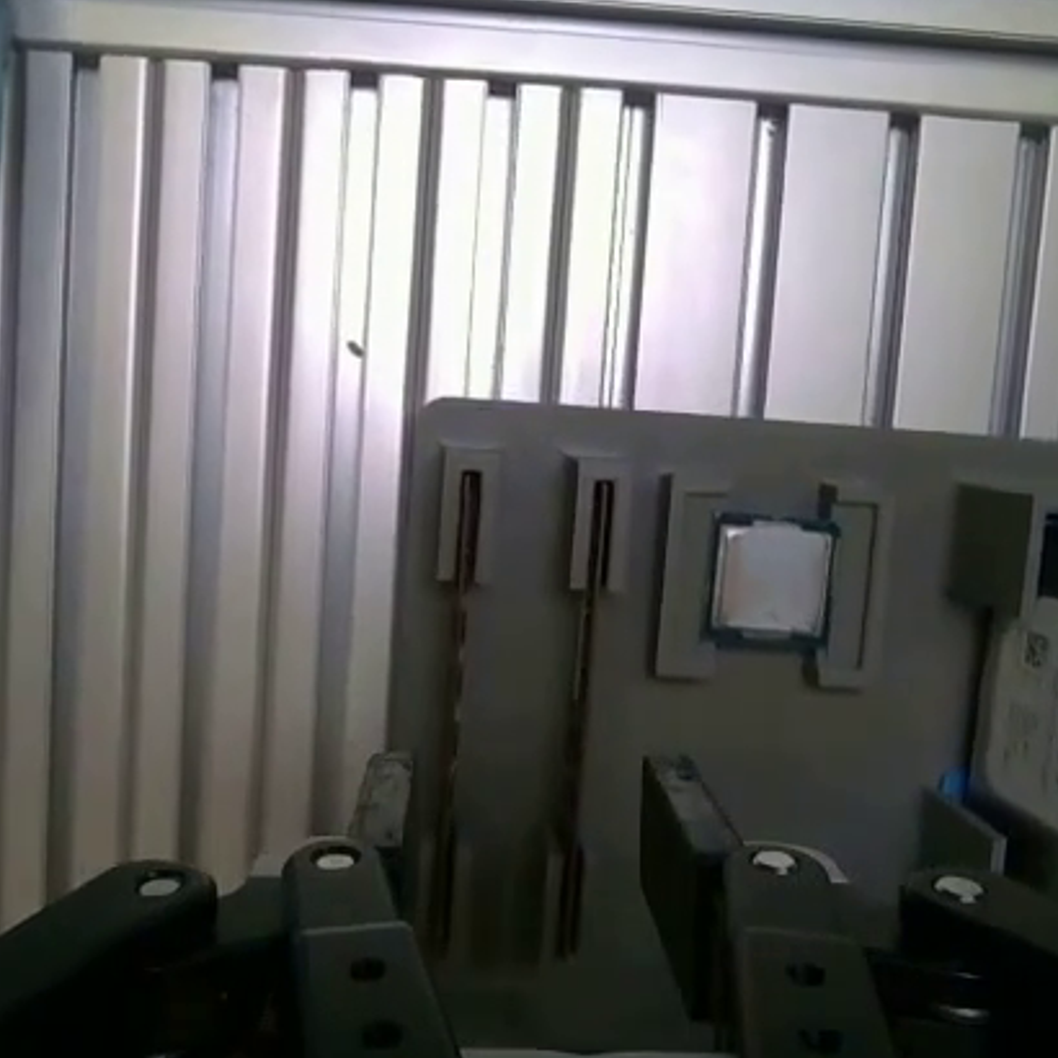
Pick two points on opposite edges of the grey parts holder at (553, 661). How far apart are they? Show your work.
Real size ≈ 17.3 cm
Edge pixels: (389, 716), (966, 753)
Apparent size = √((966 − 389)² + (753 − 716)²) = 578 px
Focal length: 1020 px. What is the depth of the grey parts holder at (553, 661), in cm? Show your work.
Distance from the camera = focal length × real size ÷ apparent size = 1020 × 17.3 ÷ 578 = 30.5 cm
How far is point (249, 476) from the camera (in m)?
0.300
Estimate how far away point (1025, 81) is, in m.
0.296
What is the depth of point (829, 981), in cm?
8.7
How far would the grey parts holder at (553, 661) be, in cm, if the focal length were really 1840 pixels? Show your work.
Distance from the camera = focal length × real size ÷ apparent size = 1840 × 17.3 ÷ 578 = 55.1 cm
